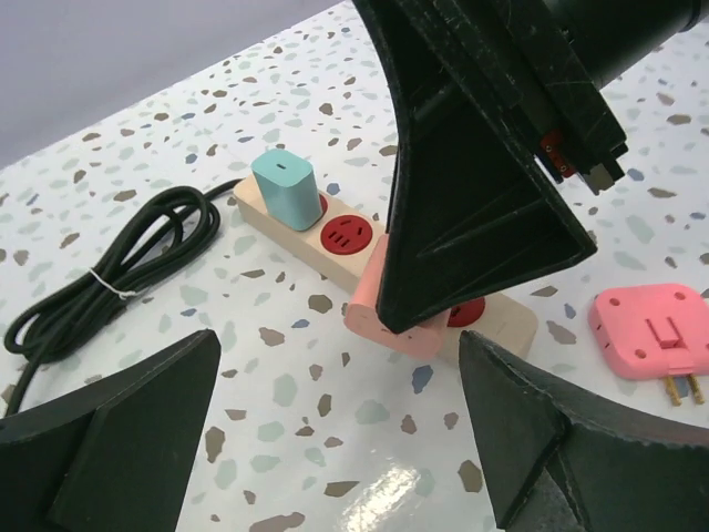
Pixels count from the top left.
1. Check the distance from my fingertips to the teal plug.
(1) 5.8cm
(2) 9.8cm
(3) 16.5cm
3
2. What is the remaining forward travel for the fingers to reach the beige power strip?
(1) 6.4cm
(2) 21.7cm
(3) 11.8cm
1
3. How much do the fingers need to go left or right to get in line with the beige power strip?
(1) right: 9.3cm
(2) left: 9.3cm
1
